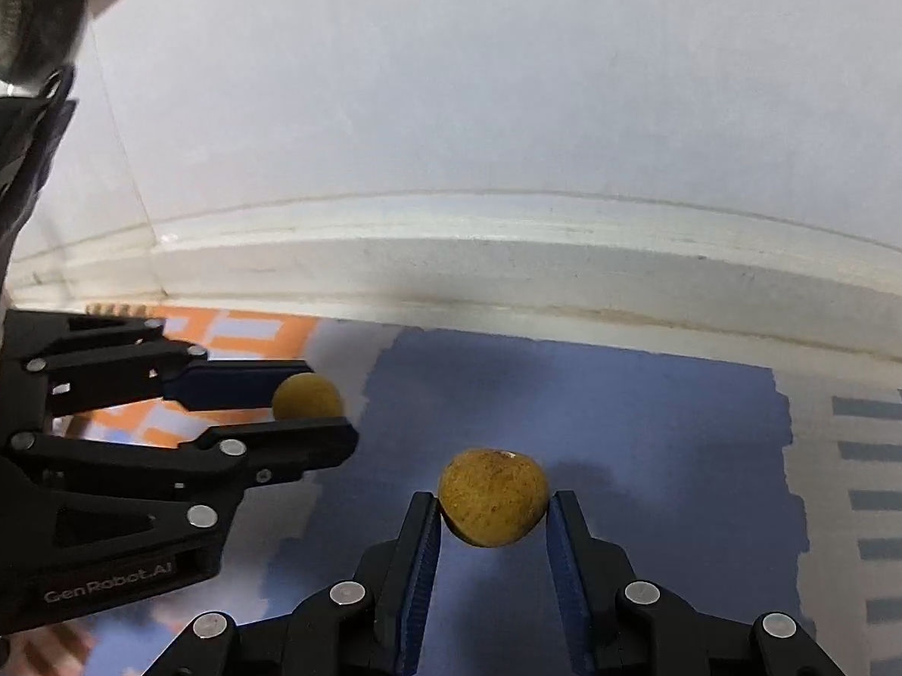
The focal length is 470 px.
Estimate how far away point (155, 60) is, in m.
0.18
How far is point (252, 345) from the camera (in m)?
0.24
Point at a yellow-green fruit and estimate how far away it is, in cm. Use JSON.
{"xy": [492, 492], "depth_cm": 10.4}
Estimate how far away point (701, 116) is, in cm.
16.8
